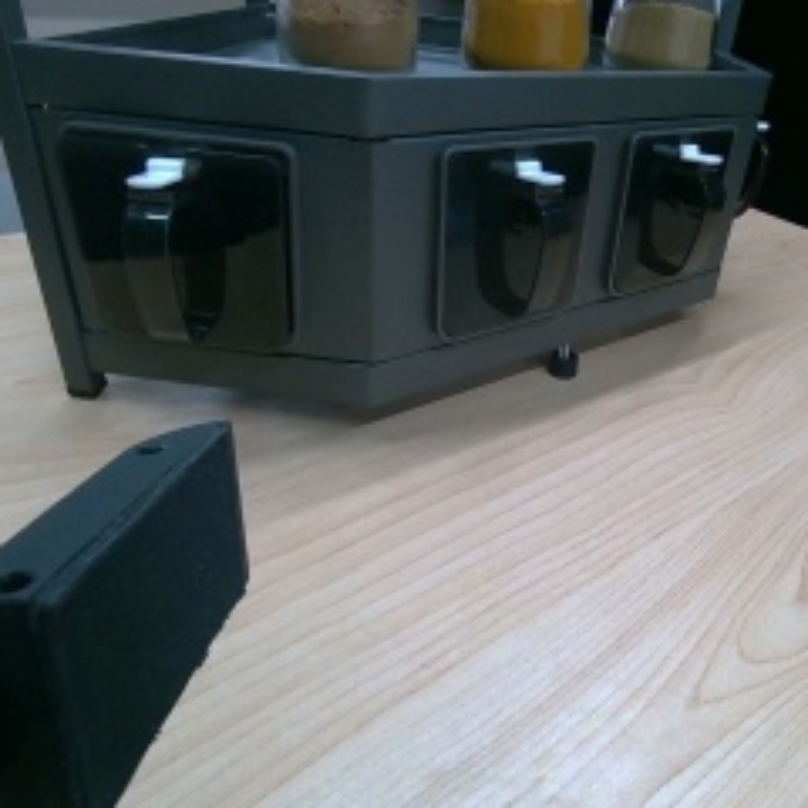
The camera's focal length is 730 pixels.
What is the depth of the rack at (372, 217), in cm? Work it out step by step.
Real span ~ 13.3 cm
Edge pixels: (354, 405), (367, 76)
Span in the image = sqrt((367 - 354)**2 + (405 - 76)**2) = 329 px
Depth = focal length * real span / span in the image = 730 * 13.3 / 329 = 29.5 cm
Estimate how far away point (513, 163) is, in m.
0.30
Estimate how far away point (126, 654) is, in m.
0.07
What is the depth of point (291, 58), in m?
0.31
